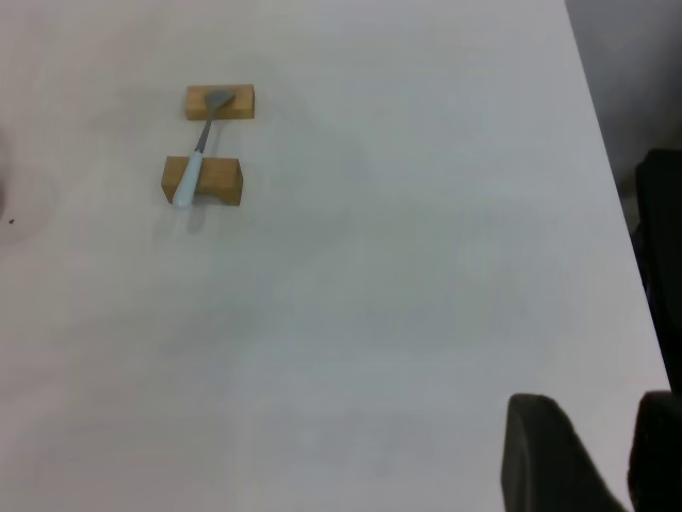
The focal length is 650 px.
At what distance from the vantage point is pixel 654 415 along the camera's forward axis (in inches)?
4.78

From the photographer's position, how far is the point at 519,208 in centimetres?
54.2

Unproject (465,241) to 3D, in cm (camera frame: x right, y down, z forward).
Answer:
(10.5, -1.7, 52.7)

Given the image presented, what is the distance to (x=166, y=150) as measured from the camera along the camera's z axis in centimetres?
57.7

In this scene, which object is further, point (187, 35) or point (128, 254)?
point (187, 35)

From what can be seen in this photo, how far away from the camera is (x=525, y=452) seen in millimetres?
99

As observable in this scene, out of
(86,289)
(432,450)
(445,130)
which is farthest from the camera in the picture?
(445,130)

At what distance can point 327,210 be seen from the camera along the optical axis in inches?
21.40

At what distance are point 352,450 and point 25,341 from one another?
0.258 meters

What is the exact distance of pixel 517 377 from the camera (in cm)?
47.3

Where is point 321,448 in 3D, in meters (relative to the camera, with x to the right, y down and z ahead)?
(-0.010, 0.129, 0.451)

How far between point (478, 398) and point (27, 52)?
0.530 m

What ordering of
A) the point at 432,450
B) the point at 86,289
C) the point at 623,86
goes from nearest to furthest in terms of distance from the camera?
the point at 432,450
the point at 86,289
the point at 623,86

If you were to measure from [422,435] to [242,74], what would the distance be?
14.67 inches

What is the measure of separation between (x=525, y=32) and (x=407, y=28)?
4.52 inches

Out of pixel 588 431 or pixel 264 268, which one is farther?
pixel 264 268

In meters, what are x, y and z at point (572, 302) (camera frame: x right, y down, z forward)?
(0.182, 0.031, 0.501)

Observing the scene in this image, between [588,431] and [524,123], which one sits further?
[524,123]

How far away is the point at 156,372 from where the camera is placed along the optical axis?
0.479 m

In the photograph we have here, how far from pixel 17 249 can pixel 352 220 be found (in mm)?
273

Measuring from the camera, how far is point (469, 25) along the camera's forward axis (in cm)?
64.3

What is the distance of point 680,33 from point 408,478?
0.815 metres

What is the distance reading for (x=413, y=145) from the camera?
1.886ft
